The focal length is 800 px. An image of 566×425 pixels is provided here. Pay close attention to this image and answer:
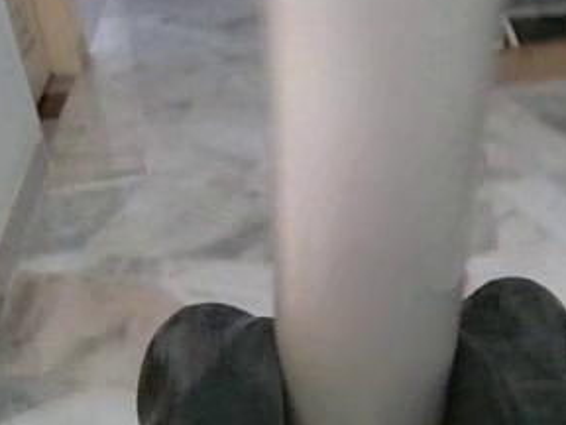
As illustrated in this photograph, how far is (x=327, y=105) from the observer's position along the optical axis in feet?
0.224

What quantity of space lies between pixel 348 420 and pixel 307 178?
0.027 m

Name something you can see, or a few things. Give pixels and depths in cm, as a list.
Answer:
- broom handle [358,183]: 7.1 cm

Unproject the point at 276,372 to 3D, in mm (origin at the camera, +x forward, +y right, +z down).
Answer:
(82, -1, 17)

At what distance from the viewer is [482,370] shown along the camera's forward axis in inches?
3.18

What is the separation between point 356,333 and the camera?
0.076m

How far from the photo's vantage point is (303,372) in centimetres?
8.1

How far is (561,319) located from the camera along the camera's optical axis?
0.100 meters

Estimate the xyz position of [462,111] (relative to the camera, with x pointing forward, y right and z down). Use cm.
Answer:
(7.1, 1.6, -0.9)

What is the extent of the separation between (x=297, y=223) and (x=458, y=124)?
0.056 ft

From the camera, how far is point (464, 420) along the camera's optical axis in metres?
0.081

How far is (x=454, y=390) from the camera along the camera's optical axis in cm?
8.5

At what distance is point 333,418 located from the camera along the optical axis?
8.2 centimetres
